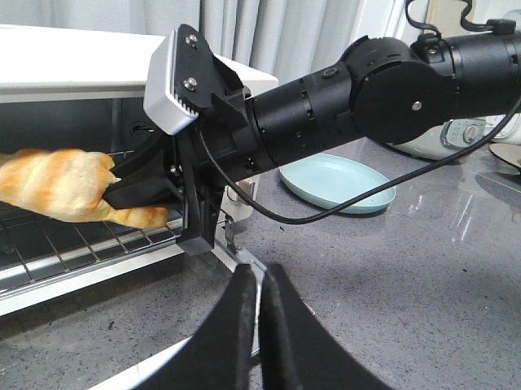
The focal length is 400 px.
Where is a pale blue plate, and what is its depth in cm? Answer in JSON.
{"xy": [322, 179], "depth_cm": 67.8}
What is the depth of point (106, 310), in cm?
35.7
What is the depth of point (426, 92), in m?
0.244
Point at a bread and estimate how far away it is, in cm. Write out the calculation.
Location: (60, 184)
Endpoints: (80, 221), (86, 152)
Size in the image = √((86 - 80)² + (221 - 152)²) = 69 px
Real size ≈ 5.6 cm
Distance = focal length · real size / size in the image = 400 · 5.6 / 69 = 32.5 cm
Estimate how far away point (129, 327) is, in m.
0.344
